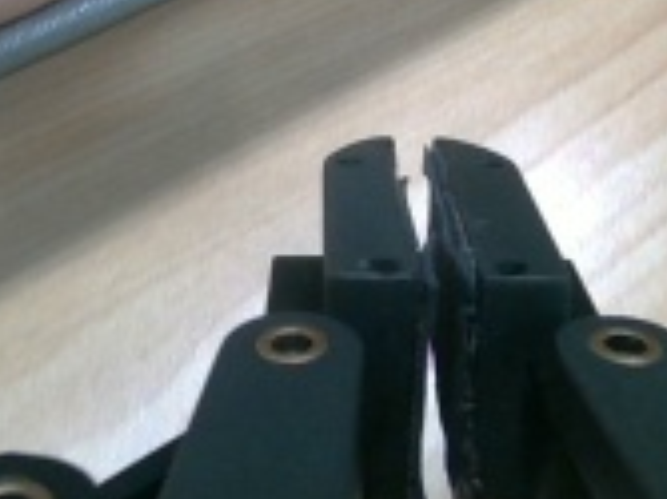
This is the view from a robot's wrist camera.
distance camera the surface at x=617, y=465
6.2 cm
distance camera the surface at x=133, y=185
16.7 cm
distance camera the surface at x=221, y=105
17.8 cm
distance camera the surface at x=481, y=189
9.3 cm
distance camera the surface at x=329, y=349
7.3 cm
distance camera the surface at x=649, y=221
17.3 cm
